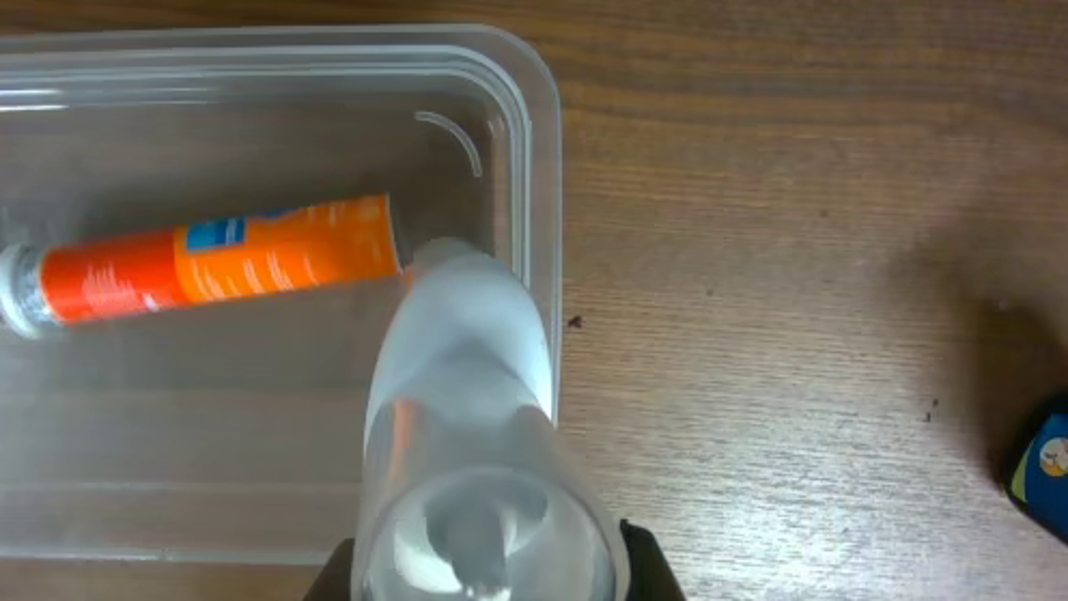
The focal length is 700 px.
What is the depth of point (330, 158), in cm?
25.7
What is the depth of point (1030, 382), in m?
0.26
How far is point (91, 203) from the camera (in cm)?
26.7
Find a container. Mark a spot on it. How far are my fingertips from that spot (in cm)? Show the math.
Where the fingertips would meet: pixel (440, 573), depth ~ 9.5 cm
Container: pixel (149, 438), depth ~ 29.4 cm
Forward = object depth - fingertip depth = 29.4 - 9.5 = 19.9 cm
Right of the fingertips ~ -12.3 cm
Down from the fingertips ~ 1.7 cm
Distance = sqrt(forward**2 + right**2 + down**2) = sqrt(19.9**2 + (-12.3)**2 + 1.7**2) = 23.5 cm
